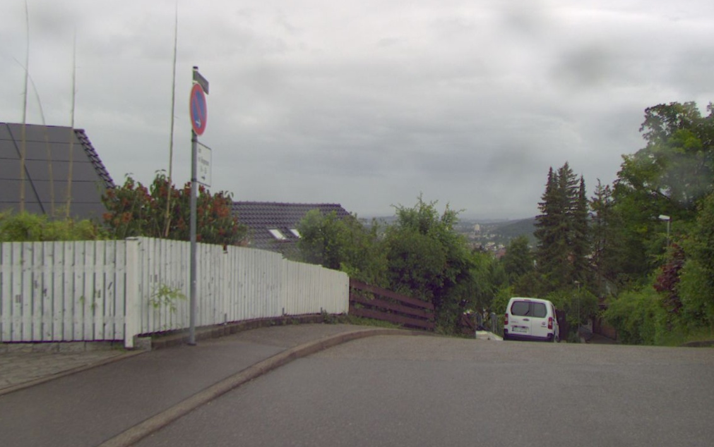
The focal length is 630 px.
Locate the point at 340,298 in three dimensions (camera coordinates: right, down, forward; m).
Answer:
(-0.37, 1.53, 13.50)

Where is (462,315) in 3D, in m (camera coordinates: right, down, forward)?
(4.26, 3.59, 25.74)

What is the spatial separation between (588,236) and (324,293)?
196ft

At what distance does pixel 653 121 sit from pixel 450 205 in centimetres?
6713

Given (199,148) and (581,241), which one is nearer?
(199,148)

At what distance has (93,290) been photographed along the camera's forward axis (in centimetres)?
636

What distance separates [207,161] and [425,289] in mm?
13229

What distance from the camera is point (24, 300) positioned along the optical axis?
631cm

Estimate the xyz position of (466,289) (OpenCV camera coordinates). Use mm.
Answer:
(4446, 2594, 25855)

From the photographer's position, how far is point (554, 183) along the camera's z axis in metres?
70.3

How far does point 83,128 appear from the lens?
701 inches

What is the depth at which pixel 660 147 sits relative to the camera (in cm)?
7371

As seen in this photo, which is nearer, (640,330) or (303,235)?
(303,235)

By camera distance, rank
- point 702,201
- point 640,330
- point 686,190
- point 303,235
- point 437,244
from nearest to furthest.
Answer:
point 702,201, point 303,235, point 437,244, point 640,330, point 686,190

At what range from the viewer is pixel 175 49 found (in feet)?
22.3

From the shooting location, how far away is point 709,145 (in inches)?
2983

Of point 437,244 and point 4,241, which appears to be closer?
point 4,241

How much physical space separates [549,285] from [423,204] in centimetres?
4984

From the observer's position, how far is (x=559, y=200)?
69.0 m

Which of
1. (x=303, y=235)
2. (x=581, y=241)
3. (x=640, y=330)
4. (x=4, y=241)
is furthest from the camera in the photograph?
(x=581, y=241)

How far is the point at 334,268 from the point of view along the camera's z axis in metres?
13.0

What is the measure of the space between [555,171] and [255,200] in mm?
49865

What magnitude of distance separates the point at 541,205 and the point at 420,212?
51.9 metres
